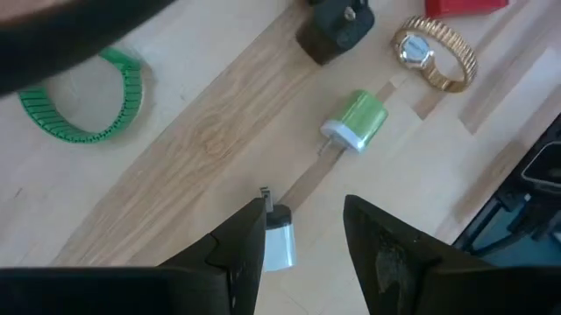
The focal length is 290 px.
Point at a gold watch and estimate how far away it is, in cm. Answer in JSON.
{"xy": [415, 53], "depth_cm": 21.1}
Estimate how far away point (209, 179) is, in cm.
19.3
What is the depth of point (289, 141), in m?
0.203
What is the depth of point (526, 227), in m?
0.221
